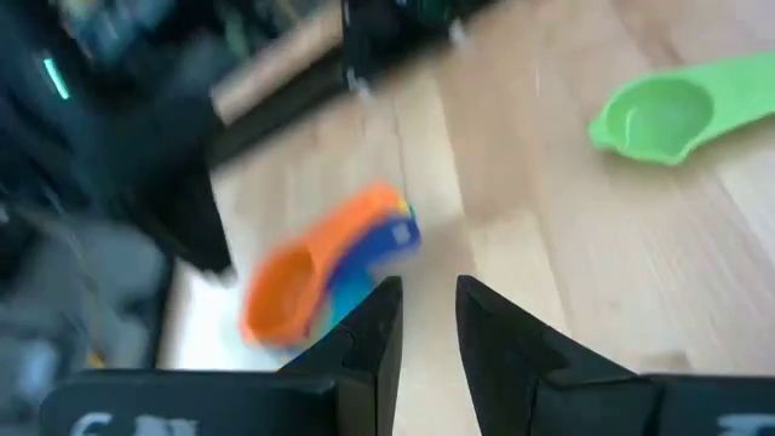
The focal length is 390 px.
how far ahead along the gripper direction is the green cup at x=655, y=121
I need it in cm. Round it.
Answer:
13 centimetres
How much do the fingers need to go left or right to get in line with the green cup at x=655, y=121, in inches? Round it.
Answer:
right 6 inches
